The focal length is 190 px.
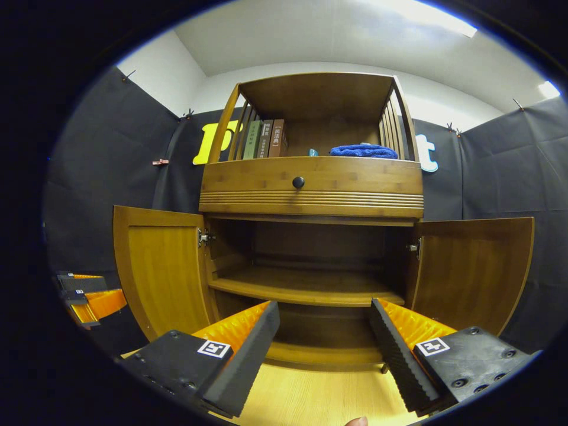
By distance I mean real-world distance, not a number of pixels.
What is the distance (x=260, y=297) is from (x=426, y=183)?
1.076m

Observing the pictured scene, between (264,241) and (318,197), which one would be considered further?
(264,241)

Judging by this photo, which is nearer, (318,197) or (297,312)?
(318,197)

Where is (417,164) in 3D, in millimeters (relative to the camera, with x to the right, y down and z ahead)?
(303, -133, 347)

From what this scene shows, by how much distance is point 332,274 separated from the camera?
0.624 meters

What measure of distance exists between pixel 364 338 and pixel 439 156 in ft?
4.100

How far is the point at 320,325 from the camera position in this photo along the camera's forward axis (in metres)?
0.669

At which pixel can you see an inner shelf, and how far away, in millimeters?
[303, 289], 490 millimeters

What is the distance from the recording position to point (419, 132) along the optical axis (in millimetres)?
906

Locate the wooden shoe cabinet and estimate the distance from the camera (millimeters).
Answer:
(312,183), 396 millimeters

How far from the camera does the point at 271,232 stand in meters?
0.813

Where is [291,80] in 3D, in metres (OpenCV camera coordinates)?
(-0.006, -0.525, 0.511)

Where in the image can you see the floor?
(309,402)

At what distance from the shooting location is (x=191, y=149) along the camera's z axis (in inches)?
38.51

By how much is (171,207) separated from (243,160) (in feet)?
2.428

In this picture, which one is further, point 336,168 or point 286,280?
point 286,280

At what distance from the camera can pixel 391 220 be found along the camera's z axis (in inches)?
14.06

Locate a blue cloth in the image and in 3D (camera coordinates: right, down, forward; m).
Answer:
(362, 151), at (0.210, -0.197, 0.463)

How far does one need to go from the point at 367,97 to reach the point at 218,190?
65.7 centimetres

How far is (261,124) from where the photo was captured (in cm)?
67.3

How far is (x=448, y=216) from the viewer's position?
2.661 ft
